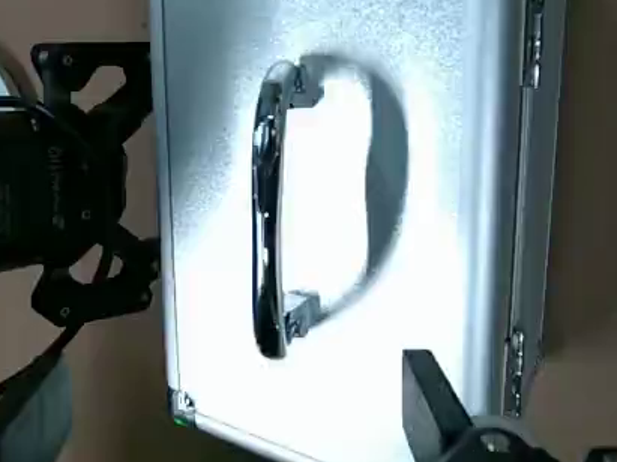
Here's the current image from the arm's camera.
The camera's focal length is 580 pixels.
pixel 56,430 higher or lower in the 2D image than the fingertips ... lower
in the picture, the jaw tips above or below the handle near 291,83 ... below
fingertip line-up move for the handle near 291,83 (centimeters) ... 1.5 to the right, 7.3 up
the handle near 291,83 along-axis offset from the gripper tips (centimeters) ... 6.0
